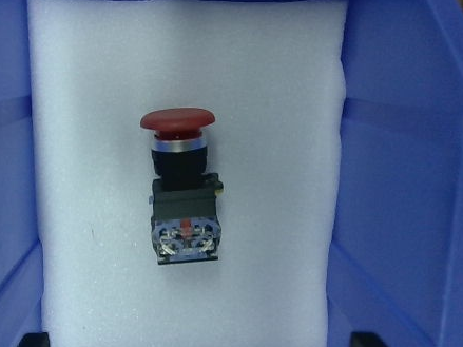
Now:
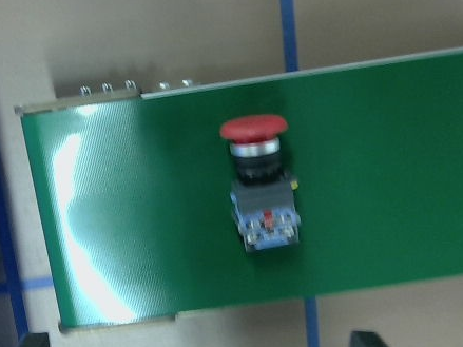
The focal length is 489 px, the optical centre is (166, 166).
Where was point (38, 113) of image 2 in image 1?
out of view
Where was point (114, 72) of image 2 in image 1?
out of view
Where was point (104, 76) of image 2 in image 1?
out of view
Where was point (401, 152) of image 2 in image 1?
out of view
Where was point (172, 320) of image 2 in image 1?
out of view
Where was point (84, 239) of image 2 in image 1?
out of view
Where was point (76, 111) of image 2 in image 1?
out of view
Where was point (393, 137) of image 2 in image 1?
out of view
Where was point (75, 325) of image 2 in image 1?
out of view
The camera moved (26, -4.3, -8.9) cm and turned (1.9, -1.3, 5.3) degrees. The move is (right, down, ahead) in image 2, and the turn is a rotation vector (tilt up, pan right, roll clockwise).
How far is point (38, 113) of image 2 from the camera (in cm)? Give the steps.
Same point in image 1: out of view, so can't triangulate
Depth by eye ≈ 30.9 cm
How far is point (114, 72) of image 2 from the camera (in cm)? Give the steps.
Same point in image 1: out of view, so can't triangulate
Depth by eye ≈ 37.1 cm
